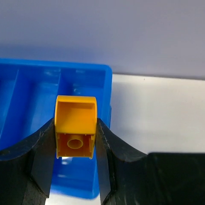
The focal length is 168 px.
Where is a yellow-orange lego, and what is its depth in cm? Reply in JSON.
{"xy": [74, 118], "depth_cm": 13.2}
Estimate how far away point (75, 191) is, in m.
0.22
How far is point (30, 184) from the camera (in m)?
0.07
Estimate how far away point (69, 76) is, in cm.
31.7
